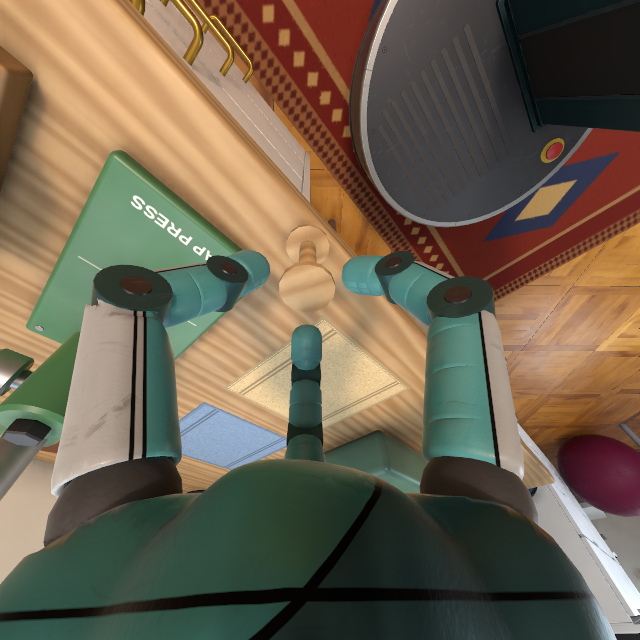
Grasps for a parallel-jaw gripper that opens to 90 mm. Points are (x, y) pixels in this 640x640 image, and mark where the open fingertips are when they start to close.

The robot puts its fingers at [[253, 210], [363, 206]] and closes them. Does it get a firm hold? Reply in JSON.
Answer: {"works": false, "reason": "misses"}

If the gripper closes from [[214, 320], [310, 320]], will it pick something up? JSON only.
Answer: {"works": false, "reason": "misses"}

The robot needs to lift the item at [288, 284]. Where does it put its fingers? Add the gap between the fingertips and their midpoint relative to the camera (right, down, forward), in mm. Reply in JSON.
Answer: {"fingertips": [[265, 262], [346, 265]], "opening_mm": 53, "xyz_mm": [-9, -37, 166]}

